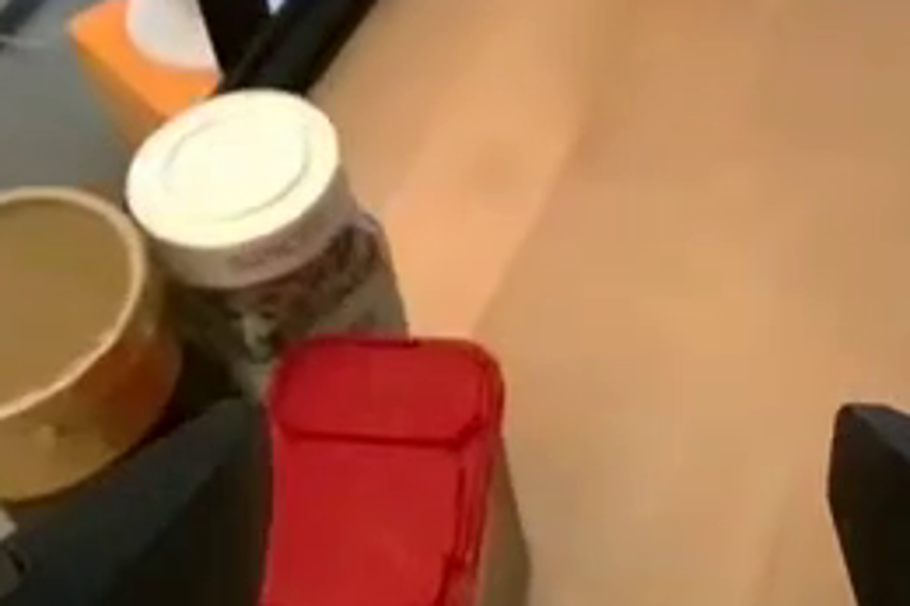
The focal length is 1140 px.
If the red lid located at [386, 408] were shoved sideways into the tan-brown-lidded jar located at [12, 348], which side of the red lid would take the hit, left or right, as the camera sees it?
Left

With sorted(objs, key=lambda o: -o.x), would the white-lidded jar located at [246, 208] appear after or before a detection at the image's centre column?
After

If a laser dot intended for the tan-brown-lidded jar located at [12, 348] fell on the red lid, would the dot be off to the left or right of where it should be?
Right

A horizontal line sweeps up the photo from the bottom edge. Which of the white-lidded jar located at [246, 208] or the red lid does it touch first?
The red lid

